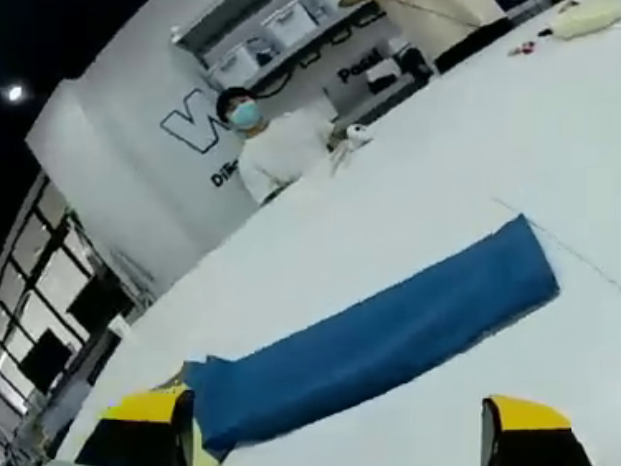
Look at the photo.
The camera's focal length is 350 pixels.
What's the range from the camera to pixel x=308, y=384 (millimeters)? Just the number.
246
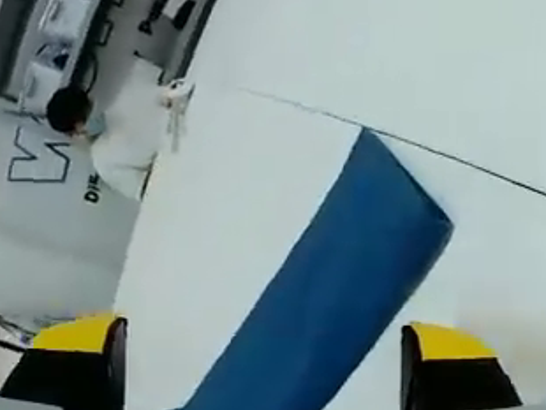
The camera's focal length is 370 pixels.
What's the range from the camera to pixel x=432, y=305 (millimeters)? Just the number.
142
